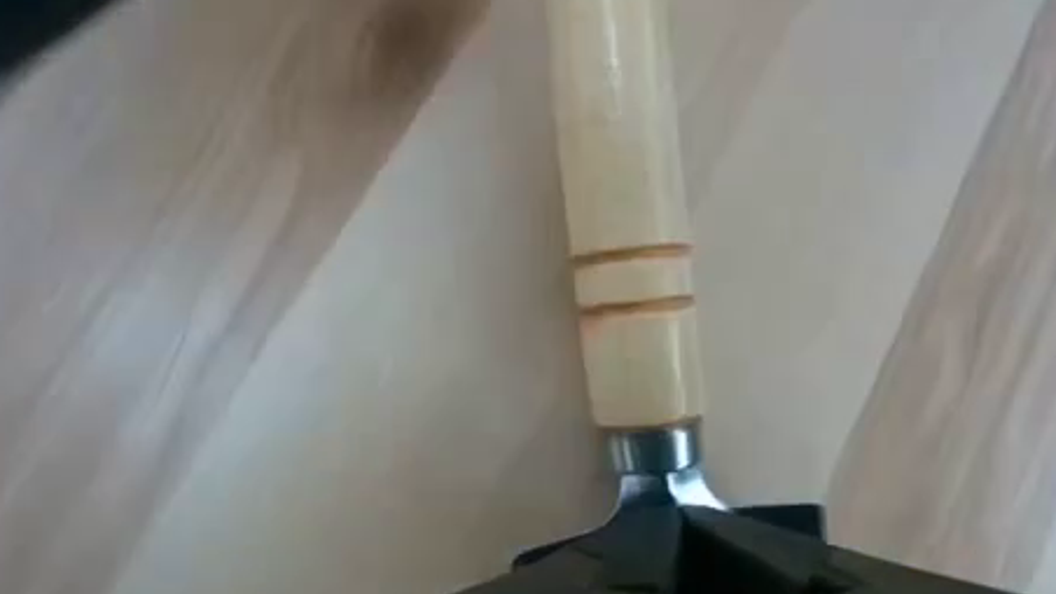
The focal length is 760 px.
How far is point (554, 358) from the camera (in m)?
0.12
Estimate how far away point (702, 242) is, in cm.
12.8
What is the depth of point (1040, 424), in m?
0.15
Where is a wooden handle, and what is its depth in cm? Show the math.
Position in the image: (610, 43)
Opposite edges: (565, 210), (684, 197)
Size in the image = √((684 − 565)² + (210 − 197)²) = 120 px
Physical size ≈ 1.7 cm
Depth = focal length × physical size / size in the image = 760 × 1.7 / 120 = 10.8 cm
